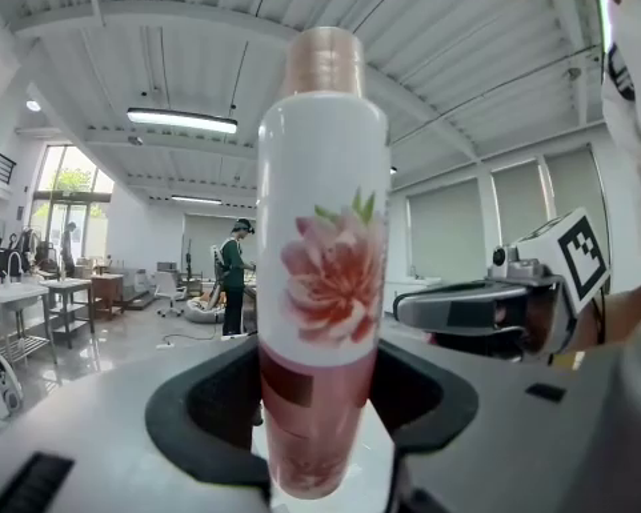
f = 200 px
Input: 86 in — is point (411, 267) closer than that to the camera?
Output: no
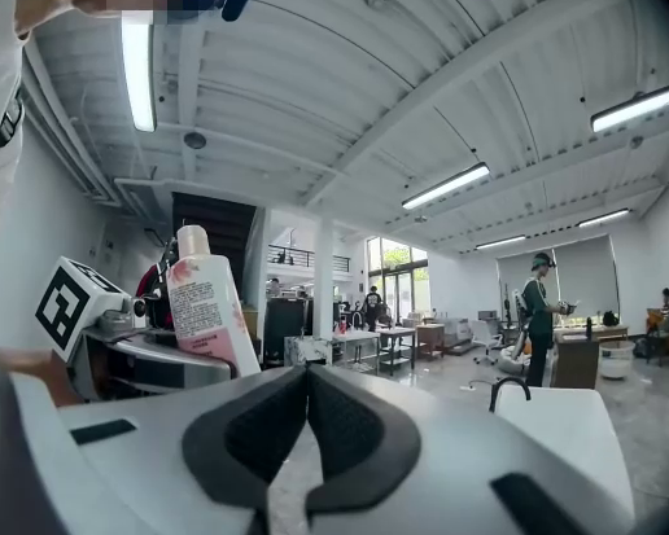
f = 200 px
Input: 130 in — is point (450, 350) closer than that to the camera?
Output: no
